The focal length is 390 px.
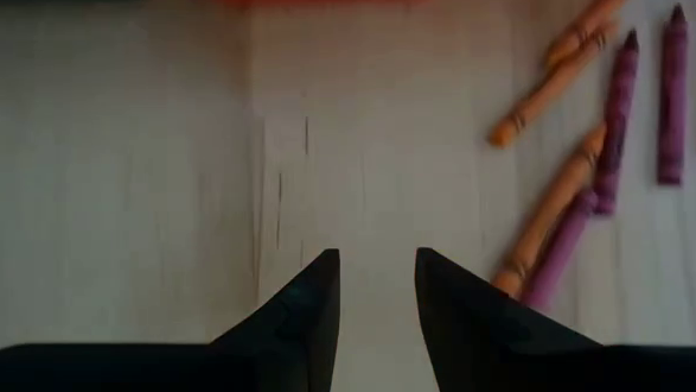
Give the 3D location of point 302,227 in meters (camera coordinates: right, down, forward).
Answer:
(-0.017, 0.012, 0.143)

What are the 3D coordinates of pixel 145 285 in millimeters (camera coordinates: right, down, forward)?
(-69, 31, 129)

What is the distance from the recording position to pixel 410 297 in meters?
0.150

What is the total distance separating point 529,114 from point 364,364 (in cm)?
12.6

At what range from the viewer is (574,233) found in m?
0.166

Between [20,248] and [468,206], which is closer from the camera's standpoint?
[20,248]

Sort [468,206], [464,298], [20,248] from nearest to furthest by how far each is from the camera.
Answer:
[464,298] → [20,248] → [468,206]

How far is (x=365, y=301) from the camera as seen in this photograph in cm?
14.6

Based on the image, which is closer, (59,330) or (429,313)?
(429,313)

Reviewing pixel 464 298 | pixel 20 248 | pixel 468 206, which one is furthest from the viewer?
pixel 468 206

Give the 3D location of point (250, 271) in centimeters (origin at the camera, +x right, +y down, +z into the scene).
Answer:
(-3.5, 2.7, 13.7)

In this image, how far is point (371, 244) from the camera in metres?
0.148

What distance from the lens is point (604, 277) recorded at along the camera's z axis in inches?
6.73

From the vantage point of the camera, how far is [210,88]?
0.141 m

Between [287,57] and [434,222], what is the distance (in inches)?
3.43

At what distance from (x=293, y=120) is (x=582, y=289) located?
0.143m

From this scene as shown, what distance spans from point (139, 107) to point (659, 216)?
230 millimetres

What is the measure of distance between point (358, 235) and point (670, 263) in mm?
152

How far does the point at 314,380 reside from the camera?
65 millimetres

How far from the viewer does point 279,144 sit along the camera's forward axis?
0.144 metres

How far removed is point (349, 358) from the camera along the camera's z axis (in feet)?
0.465

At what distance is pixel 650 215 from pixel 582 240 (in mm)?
40

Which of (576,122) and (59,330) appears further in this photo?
(576,122)
